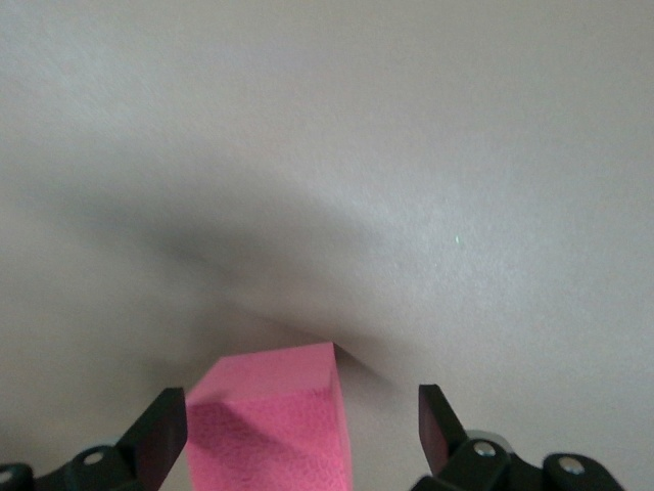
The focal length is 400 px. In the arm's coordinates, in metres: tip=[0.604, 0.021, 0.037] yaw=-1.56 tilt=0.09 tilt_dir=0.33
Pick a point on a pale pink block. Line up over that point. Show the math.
Pale pink block: at (267, 411)
Where the gripper would land: (303, 391)
Error right in the image ≈ -0.012 m
Error up in the image ≈ -0.001 m
Image right, in the arm's axes = (cos(yaw), sin(yaw)) = (cos(-1.56), sin(-1.56)) = (0.011, -1.000)
Image up, in the arm's axes = (-sin(yaw), cos(yaw)) = (1.000, 0.011)
Move = error right * image right + error up * image up = -0.012 * (0.011, -1.000) + (-0.001) * (1.000, 0.011) = (-0.001, 0.012) m
Target = tip + move = (0.604, 0.021) + (-0.001, 0.012) = (0.603, 0.033) m
Length of the move = sqrt((-0.001)^2 + 0.012^2) = 0.012 m
Already lined up (within 0.02 m)? 0.012 < 0.02, so yes
